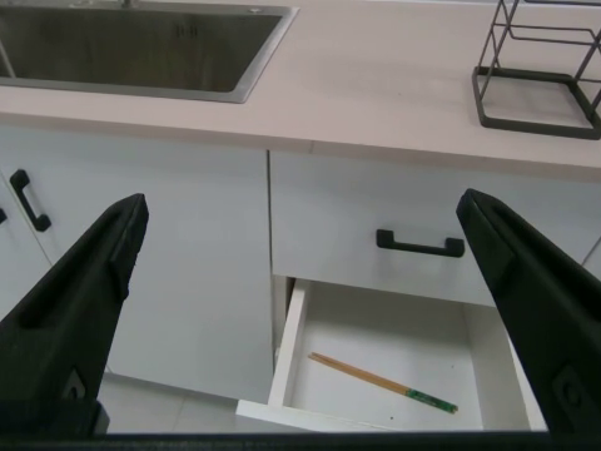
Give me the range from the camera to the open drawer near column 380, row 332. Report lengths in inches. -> About 28.9 in
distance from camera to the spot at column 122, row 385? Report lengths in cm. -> About 94.9 cm
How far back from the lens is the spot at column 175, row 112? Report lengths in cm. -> About 46.7 cm
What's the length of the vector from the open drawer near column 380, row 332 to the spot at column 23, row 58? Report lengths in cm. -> About 98.6 cm
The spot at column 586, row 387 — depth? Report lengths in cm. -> About 8.0 cm
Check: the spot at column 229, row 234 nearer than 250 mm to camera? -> No
